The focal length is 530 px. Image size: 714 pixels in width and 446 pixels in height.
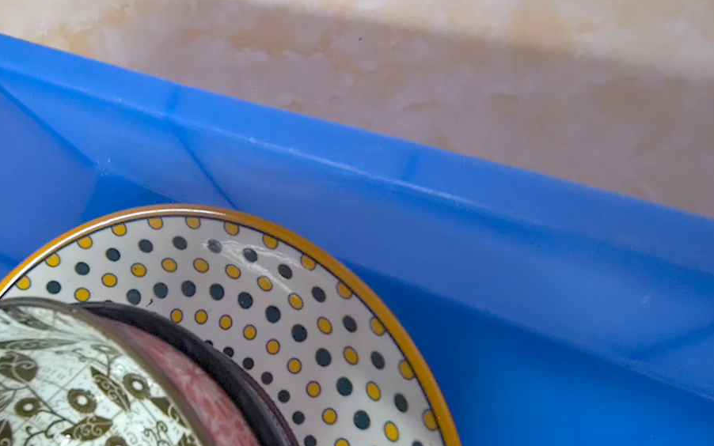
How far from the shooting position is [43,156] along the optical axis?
8.77 inches

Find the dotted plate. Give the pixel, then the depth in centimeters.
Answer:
(371, 437), 18.3 centimeters

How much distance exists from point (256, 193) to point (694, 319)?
12.4 centimetres

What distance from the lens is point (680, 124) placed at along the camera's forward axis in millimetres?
242

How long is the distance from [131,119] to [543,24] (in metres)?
0.178

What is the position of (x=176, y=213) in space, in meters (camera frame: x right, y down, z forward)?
(-0.066, -0.004, 0.187)

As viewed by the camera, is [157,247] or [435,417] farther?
[157,247]

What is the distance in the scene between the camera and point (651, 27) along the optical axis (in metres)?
0.255

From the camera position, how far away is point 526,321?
0.694ft

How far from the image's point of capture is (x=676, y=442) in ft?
0.668

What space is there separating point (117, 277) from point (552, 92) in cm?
19.0

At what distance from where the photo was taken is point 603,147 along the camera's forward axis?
24.2cm

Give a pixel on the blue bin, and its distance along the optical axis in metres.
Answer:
(712, 354), 0.170 metres

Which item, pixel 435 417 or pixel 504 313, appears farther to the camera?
pixel 504 313

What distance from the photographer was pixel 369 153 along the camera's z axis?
0.145 meters

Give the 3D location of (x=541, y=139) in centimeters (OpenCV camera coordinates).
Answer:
(6.9, -2.9, 24.6)

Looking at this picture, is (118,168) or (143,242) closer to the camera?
(143,242)

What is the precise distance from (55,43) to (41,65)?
0.509ft

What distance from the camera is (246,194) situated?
193mm
